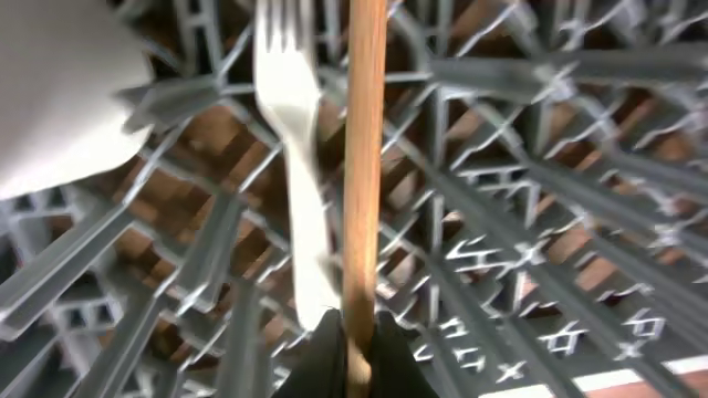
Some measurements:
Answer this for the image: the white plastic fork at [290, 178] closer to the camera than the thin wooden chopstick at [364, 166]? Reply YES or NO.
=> NO
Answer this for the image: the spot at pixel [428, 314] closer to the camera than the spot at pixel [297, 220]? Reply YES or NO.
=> NO
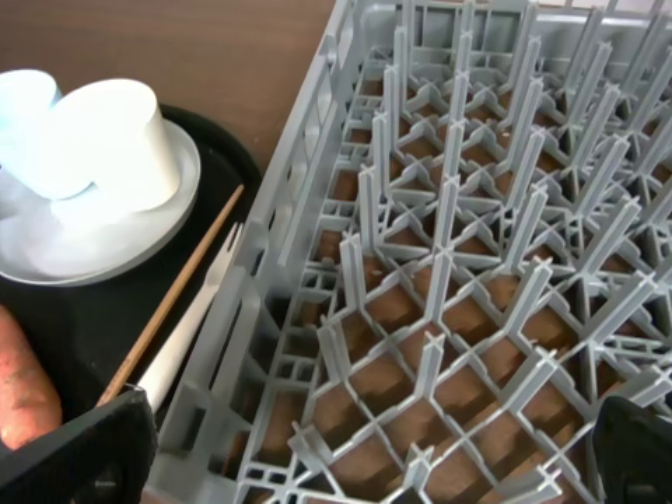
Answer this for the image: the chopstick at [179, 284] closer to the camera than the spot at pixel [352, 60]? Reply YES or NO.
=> YES
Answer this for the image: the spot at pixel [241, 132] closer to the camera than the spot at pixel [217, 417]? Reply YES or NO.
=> NO
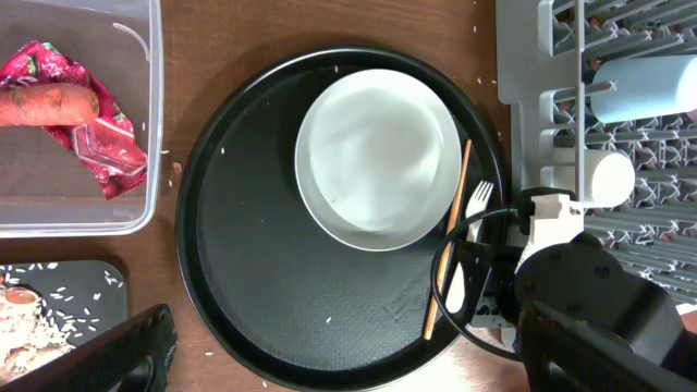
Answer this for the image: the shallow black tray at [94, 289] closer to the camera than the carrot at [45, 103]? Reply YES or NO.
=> NO
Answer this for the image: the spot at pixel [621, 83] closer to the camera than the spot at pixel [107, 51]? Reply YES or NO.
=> NO
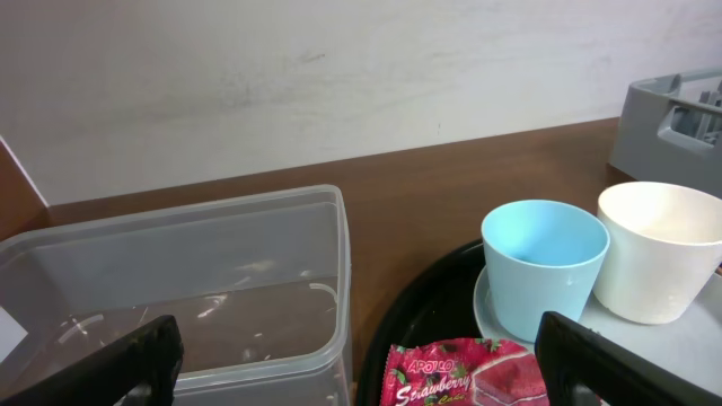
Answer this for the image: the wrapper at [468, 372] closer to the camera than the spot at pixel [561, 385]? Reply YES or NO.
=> NO
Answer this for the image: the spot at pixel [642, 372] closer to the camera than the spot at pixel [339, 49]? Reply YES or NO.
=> YES
